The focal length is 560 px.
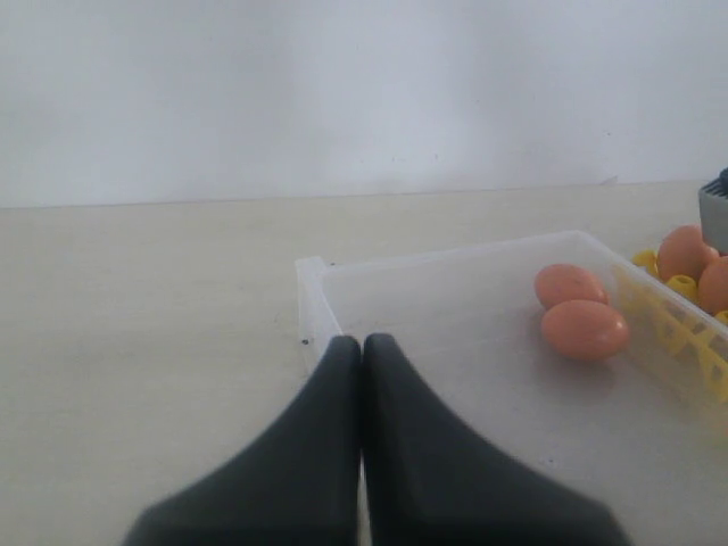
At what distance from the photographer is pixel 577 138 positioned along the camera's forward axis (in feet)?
2.364

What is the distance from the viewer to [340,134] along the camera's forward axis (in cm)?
66.4

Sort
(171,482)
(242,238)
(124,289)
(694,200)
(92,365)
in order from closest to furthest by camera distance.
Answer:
(171,482) < (92,365) < (124,289) < (242,238) < (694,200)

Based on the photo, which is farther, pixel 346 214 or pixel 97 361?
pixel 346 214

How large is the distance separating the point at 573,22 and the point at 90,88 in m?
0.530

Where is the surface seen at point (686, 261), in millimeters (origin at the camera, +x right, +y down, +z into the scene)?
(257, 11, 448)

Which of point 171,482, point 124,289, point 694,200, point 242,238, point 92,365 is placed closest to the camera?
point 171,482

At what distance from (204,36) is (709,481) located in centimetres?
56.2

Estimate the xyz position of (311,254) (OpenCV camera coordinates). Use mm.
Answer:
(-52, 7, 572)

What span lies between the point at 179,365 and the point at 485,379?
0.224 meters

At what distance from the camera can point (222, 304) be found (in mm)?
487

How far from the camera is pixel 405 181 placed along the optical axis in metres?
0.711

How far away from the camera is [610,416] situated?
363 mm

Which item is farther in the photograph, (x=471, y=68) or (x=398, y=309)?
(x=471, y=68)

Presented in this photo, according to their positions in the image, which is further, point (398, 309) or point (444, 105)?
point (444, 105)

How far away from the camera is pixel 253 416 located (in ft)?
1.223

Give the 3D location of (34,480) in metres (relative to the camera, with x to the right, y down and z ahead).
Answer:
(-0.192, 0.137, 0.332)

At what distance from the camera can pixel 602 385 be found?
1.272ft

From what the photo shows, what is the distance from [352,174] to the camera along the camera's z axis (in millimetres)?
695

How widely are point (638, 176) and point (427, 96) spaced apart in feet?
1.079

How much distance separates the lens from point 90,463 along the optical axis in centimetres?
34.3

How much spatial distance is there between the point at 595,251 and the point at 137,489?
36.4cm

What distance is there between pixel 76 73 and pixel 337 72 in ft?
0.887
